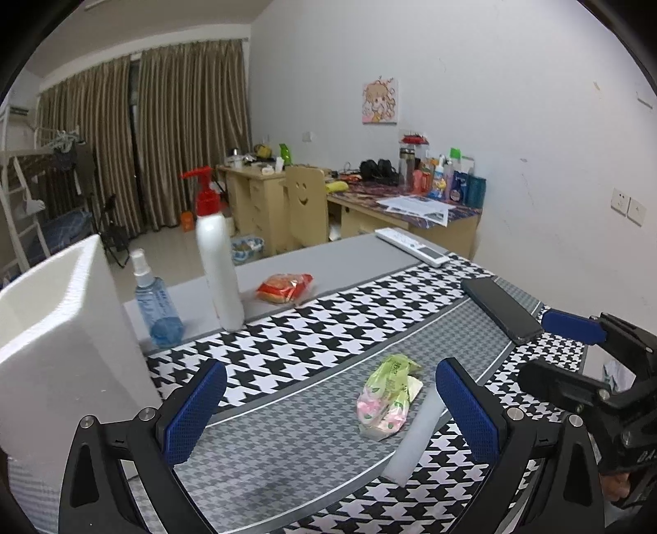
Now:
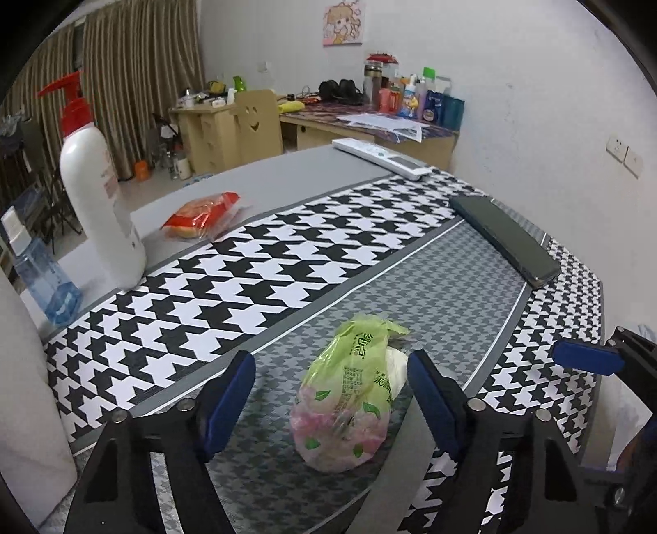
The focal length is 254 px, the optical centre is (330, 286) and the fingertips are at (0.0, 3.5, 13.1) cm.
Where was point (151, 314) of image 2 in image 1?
[254, 349]
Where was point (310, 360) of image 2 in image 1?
[364, 382]
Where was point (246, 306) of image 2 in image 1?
[324, 351]
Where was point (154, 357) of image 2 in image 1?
[260, 375]
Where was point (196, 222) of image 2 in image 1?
[284, 293]
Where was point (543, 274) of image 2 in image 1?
[526, 333]
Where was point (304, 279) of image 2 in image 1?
[360, 337]
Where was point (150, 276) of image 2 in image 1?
[249, 325]
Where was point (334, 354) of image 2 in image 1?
[382, 370]
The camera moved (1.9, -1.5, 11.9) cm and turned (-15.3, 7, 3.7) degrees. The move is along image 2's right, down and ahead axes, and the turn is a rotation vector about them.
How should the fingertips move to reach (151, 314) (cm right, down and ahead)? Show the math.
Same point in image 1: (254, 349)
Lens distortion: too large to triangulate
Estimated depth ≈ 16.0 cm
Right of the camera ≈ -13.9 cm
Down from the camera ≈ 2.2 cm
Offset = (right, down, depth) − fingertips = (-13.9, 2.2, 16.0) − (0.0, 3.5, 13.1) = (-13.9, -1.3, 2.9) cm
Would closing now pinch that exact spot? no
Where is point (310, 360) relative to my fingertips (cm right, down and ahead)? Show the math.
Same point in image 1: (364, 382)
Lens distortion: too large to triangulate
Estimated depth ≈ 14.7 cm
Right of the camera = (x − centre x) × depth ÷ focal length = (310 − 330) × 14.7 ÷ 254 = -1.2 cm
Down from the camera = (y − centre y) × depth ÷ focal length = (360 − 286) × 14.7 ÷ 254 = 4.3 cm
Offset = (right, down, depth) − fingertips = (-1.2, 4.3, 14.7) − (0.0, 3.5, 13.1) = (-1.2, 0.8, 1.6) cm
Would closing now pinch that exact spot? maybe
